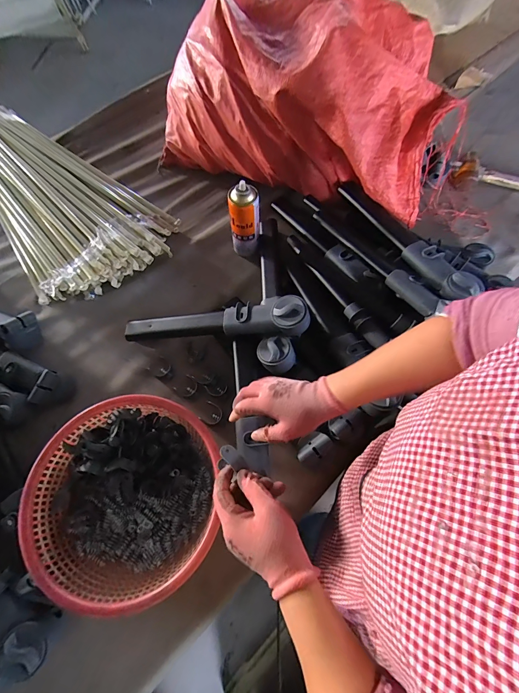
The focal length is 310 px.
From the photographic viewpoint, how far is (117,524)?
0.527 metres

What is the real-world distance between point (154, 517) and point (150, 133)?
102.1 cm

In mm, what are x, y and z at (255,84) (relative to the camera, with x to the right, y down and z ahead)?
(-7, -532, 629)

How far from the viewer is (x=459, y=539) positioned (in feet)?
0.642

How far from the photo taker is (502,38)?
1185mm

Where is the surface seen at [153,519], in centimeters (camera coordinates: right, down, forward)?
(-18.2, 29.5, 53.1)

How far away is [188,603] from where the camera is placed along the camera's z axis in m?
0.523

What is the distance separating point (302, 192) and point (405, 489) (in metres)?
0.741

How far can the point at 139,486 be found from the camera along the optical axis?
0.538m

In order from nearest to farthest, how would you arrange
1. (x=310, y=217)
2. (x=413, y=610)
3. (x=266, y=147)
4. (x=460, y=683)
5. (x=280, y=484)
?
(x=460, y=683), (x=413, y=610), (x=280, y=484), (x=266, y=147), (x=310, y=217)

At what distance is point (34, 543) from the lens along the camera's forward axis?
46.2 centimetres

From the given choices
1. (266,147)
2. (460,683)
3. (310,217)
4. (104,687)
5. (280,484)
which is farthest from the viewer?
(310,217)

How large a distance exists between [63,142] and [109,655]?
1.277 metres

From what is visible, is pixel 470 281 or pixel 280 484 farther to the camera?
pixel 470 281

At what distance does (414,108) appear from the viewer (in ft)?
2.064

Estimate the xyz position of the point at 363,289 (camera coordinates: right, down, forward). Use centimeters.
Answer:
(21.0, -11.5, 62.6)

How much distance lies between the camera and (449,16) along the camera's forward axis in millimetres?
988

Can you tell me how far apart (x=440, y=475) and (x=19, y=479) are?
0.634m

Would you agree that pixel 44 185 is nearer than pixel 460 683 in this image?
No

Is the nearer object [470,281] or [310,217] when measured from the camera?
[470,281]

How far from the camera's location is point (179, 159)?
89.4 centimetres

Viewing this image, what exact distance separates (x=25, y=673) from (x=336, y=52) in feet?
3.668

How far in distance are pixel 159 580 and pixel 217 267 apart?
62.7 cm
